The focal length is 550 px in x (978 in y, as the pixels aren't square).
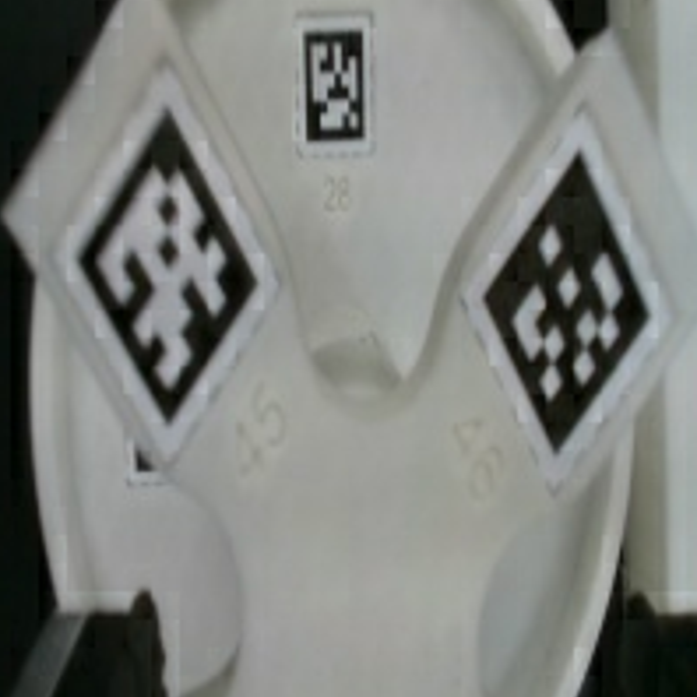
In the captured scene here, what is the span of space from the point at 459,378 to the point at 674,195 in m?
0.037

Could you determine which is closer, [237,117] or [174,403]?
[174,403]

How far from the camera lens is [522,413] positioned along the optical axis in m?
0.090

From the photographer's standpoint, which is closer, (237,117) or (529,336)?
(529,336)

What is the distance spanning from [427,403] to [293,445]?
0.022 m

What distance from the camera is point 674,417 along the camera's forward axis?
0.183m

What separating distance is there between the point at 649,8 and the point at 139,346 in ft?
0.542

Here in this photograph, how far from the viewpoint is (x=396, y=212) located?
195mm

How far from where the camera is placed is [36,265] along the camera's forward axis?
0.085 meters

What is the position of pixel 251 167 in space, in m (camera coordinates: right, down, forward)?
(-0.033, -0.035, 0.190)

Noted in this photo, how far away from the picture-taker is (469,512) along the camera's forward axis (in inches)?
3.61

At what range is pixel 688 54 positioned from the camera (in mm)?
173

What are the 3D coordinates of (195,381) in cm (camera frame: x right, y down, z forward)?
(-2.4, 0.3, 8.8)

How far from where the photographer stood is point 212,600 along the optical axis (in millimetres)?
202

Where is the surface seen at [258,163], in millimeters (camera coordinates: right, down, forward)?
(-31, -35, 190)

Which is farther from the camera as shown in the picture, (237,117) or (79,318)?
(237,117)

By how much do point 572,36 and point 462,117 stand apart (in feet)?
0.137

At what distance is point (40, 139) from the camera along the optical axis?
0.189 metres

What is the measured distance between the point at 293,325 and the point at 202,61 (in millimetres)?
118

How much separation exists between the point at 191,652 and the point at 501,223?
159 millimetres

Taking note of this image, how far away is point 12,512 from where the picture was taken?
0.198 m
